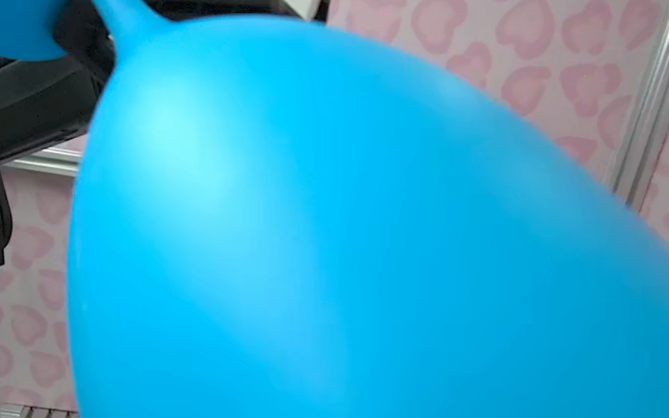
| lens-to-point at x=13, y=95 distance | 32.1 centimeters. |
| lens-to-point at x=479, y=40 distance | 77.9 centimeters. |
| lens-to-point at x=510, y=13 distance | 77.9 centimeters. |
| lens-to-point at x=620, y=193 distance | 83.1 centimeters. |
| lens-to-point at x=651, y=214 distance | 81.7 centimeters. |
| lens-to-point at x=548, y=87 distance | 81.0 centimeters. |
